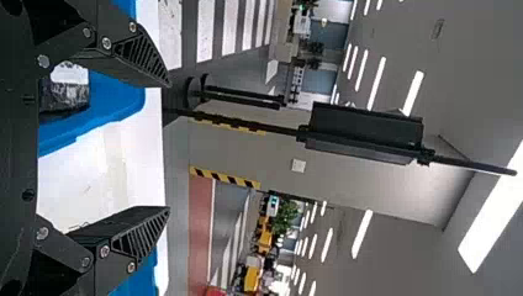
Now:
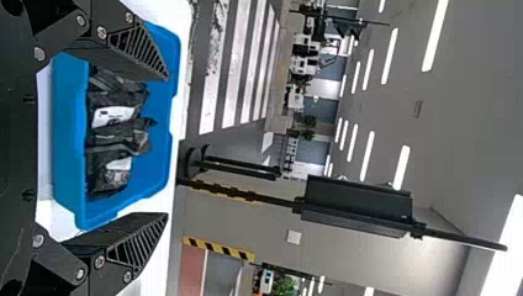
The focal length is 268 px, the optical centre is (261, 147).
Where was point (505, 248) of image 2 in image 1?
[514, 173]
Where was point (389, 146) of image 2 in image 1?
[401, 72]
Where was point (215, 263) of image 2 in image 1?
[223, 190]
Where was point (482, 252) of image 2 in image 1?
[487, 177]
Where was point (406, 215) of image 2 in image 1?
[415, 142]
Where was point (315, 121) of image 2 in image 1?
[322, 48]
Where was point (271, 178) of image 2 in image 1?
[276, 107]
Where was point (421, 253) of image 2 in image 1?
[424, 179]
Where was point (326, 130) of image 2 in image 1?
[334, 57]
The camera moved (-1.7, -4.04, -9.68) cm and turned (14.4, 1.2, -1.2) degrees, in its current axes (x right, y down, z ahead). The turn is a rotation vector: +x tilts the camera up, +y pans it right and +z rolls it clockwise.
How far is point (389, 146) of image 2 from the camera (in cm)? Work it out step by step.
Match in image 1: (401, 72)
Lens distortion: small
With the camera's turn undone = (401, 72) rotated by (-14.4, -1.2, 1.2) degrees = (390, 144)
Shift in y = 144 - 146 = -2 px, too small to triangulate
Depth ≈ 513.6 cm
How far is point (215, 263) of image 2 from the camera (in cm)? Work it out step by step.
Match in image 1: (223, 190)
Lens distortion: small
With the camera's turn undone = (223, 190) rotated by (-14.4, -1.2, 1.2) degrees = (212, 263)
Shift in x = 212 - 215 = -3 px, too small to triangulate
Depth ≈ 446.9 cm
